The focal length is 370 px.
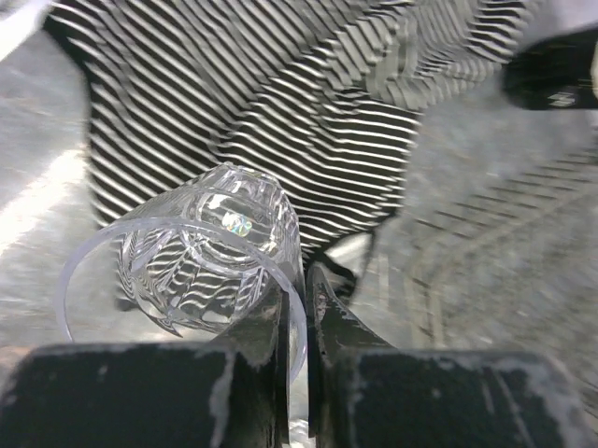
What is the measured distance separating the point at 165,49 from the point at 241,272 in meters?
0.20

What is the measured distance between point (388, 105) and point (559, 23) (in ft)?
1.00

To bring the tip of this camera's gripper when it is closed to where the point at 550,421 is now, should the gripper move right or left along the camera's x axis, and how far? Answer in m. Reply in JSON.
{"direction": "right", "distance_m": 0.023}

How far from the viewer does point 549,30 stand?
44.5 cm

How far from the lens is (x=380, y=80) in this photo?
12.78 inches

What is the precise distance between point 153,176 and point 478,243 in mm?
395

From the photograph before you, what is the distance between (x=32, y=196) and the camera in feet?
0.86

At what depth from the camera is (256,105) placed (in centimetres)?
29.6

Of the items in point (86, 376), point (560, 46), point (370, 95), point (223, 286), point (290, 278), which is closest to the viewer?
point (86, 376)

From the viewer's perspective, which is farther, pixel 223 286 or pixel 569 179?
pixel 569 179

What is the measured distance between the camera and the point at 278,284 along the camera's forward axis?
12.0 cm

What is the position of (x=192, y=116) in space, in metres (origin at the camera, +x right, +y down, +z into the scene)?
(-0.087, -0.082, 0.279)

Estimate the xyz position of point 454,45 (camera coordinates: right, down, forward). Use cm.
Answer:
(15.1, -18.0, 36.4)

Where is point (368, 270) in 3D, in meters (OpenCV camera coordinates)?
(0.070, 0.052, 0.403)

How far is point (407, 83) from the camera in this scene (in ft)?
1.09

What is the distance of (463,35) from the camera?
0.37m

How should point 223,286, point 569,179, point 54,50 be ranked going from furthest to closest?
point 569,179 > point 54,50 > point 223,286

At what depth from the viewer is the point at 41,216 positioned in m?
0.27

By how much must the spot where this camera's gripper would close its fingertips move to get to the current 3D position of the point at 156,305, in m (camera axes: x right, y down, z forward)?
(-0.060, 0.016, 0.004)

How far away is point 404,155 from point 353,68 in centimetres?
9.0

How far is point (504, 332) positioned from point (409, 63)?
417 mm

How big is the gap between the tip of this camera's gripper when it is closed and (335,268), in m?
0.23

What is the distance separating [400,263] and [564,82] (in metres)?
0.24

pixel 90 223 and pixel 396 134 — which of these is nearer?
pixel 90 223

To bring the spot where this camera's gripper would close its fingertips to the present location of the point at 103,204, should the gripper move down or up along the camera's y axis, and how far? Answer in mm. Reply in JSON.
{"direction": "up", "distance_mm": 33}

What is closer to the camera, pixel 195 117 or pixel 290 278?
pixel 290 278

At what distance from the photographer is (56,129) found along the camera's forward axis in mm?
258
